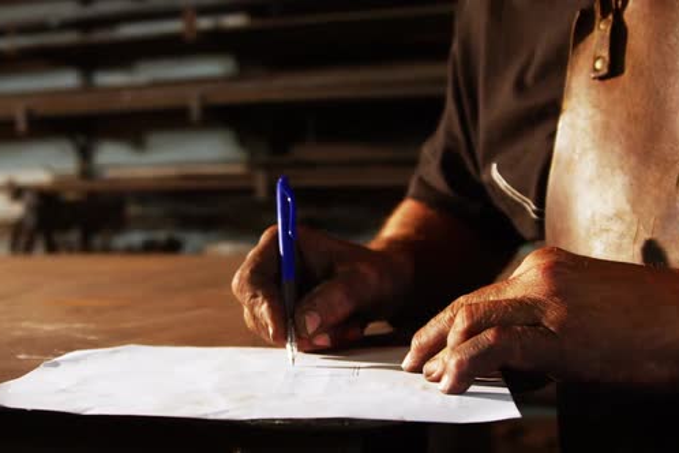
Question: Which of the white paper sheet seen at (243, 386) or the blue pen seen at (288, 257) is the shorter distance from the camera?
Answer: the white paper sheet

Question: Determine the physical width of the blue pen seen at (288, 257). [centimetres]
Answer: around 1 centimetre

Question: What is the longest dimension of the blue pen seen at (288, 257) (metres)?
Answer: around 0.14 metres

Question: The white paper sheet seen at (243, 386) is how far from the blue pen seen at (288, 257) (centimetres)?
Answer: around 14 centimetres

